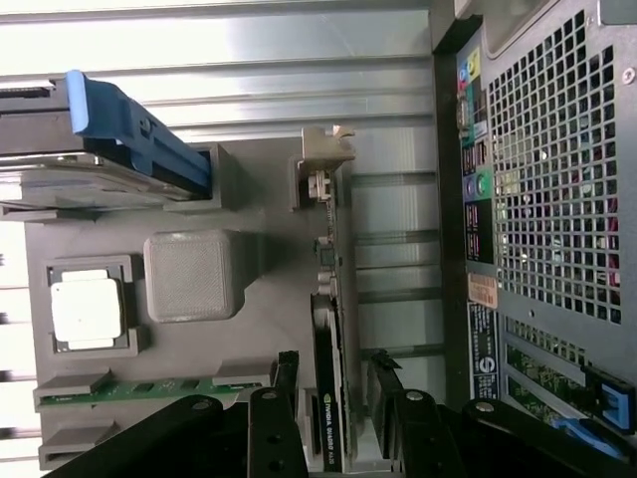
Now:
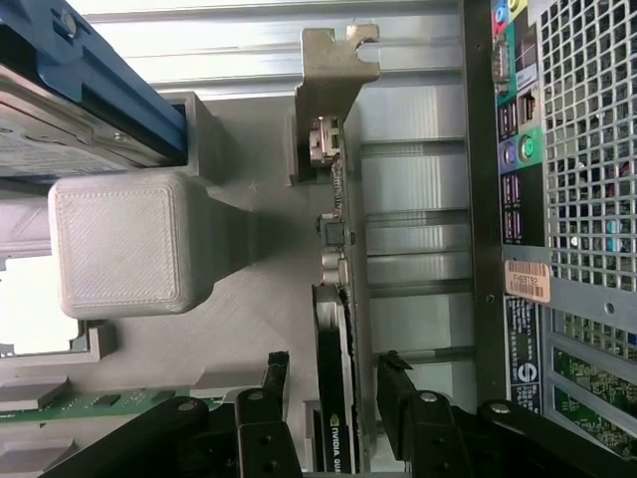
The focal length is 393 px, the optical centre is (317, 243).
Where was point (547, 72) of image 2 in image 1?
[494, 128]
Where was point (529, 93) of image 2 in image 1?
[482, 142]
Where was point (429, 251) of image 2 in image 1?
[408, 264]
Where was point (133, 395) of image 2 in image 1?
[165, 383]
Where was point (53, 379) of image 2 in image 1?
[98, 370]
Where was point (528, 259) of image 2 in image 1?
[482, 273]
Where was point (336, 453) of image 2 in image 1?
[329, 423]
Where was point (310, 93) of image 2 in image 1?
[308, 164]
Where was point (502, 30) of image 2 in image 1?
[464, 87]
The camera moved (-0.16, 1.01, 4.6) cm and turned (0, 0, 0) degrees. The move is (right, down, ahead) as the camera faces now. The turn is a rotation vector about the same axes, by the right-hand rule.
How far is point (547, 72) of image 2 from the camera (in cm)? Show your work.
Same point in image 1: (494, 128)
Lens distortion: small
With the camera's turn undone = (494, 128) rotated by (0, 0, 0) degrees = (494, 128)
Parallax in y = 128 - 72 = 56 px
Pixels from centre = 128 - 243 = -115 px
Depth = (focal length * move down - pixels from centre * move ahead) / parallax = (393 * 1.01 - (-115) * 4.6) / 56 = (396.93 - (-529)) / 56 = 925.93 / 56 = 16.5 cm
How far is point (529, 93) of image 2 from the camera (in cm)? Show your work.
Same point in image 1: (482, 142)
Lens distortion: small
With the camera's turn undone = (482, 142) rotated by (0, 0, 0) degrees = (482, 142)
Parallax in y = 142 - 93 = 49 px
Pixels from centre = 142 - 243 = -101 px
Depth = (focal length * move down - pixels from centre * move ahead) / parallax = (393 * 1.01 - (-101) * 4.6) / 49 = (396.93 - (-464.6)) / 49 = 861.53 / 49 = 17.6 cm
